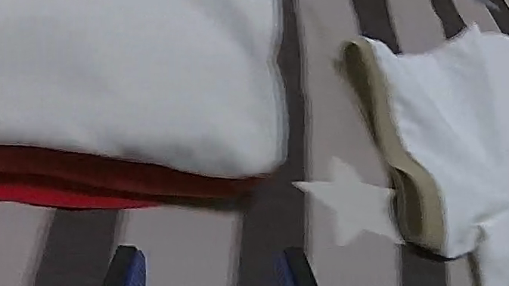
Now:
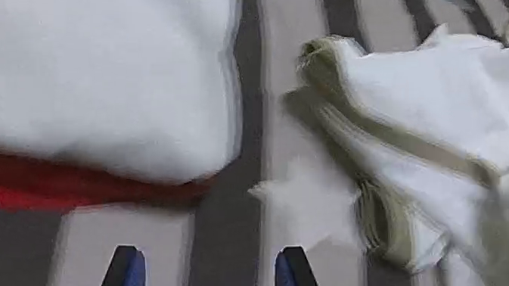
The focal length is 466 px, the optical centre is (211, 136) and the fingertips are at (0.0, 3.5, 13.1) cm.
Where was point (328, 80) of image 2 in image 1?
[364, 81]
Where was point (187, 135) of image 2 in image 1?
[238, 137]
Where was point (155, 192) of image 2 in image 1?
[210, 191]
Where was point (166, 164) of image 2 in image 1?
[219, 165]
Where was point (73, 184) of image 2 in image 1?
[131, 184]
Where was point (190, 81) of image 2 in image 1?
[237, 85]
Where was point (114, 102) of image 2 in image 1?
[170, 106]
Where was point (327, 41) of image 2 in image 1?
[361, 43]
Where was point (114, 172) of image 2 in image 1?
[172, 172]
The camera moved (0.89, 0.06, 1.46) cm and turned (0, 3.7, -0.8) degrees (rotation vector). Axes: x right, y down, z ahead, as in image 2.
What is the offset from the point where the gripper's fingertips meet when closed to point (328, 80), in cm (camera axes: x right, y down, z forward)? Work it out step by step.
Same point in image 1: (364, 81)
Lens distortion: small
Without the rotation = (364, 81) rotated by (0, -3.7, 0.8) degrees = (332, 84)
Shift in x = 332 - 328 = 4 px, too small to triangulate
Depth ≈ 30.1 cm
Right of the camera ≈ 7.8 cm
Down from the camera ≈ -3.7 cm
Offset = (right, down, depth) - fingertips = (7.8, -3.7, 30.1) - (0.0, 3.5, 13.1) = (7.8, -7.2, 17.0) cm
Would closing now pinch that exact spot? no
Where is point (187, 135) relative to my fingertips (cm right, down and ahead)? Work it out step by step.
Same point in image 1: (238, 137)
Lens distortion: small
Without the rotation = (238, 137) rotated by (0, -3.7, 0.8) degrees = (208, 137)
Shift in x = 208 - 187 = 21 px
Pixels from centre = 208 - 211 = -3 px
Depth = (focal length × move right - pixels from centre × move ahead) / shift = (466 × 0.89 - (-3) × 1.46) / 21 = (414.74 - (-4.38)) / 21 = 419.12 / 21 = 20.0 cm
Right of the camera = (x - centre x) × depth / focal length = (187 - 211) × 20.0 / 466 = -1.0 cm
Down from the camera = (y - centre y) × depth / focal length = (135 - 136) × 20.0 / 466 = 0.0 cm
Offset = (right, down, depth) - fingertips = (-1.0, 0.0, 20.0) - (0.0, 3.5, 13.1) = (-1.0, -3.5, 6.9) cm
Would closing now pinch that exact spot? no
